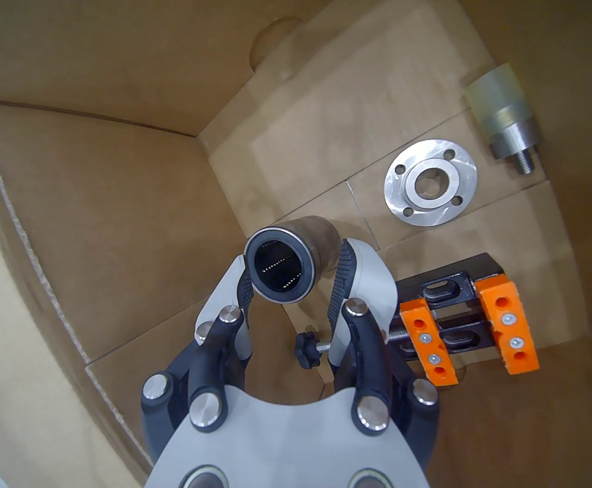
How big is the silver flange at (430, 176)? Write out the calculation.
True size: about 5.9 cm
Edges: (430, 139), (430, 226)
Size in pixels = 226 - 139 = 87 px
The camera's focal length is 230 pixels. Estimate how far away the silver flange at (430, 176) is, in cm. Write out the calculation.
Distance from the camera = focal length * true size / size in pixels = 230 * 5.9 / 87 = 15.6 cm
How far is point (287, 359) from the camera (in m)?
0.204
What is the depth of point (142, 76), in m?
0.142
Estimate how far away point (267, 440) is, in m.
0.061
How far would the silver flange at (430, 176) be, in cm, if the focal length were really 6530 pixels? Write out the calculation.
Distance from the camera = focal length * true size / size in pixels = 6530 * 5.9 / 87 = 442.8 cm
